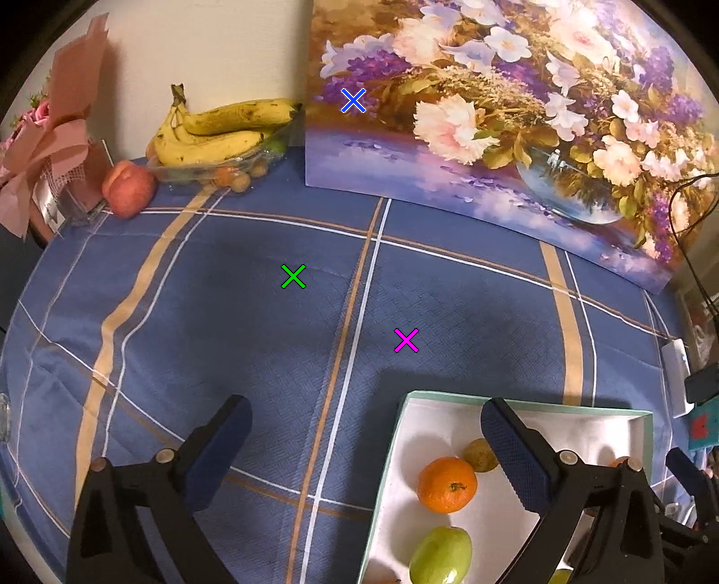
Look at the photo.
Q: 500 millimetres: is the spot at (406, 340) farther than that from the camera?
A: No.
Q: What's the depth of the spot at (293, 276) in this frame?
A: Around 232 millimetres.
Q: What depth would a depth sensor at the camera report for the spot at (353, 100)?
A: Around 211 millimetres.
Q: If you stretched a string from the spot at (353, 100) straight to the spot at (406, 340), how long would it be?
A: Around 235 millimetres.
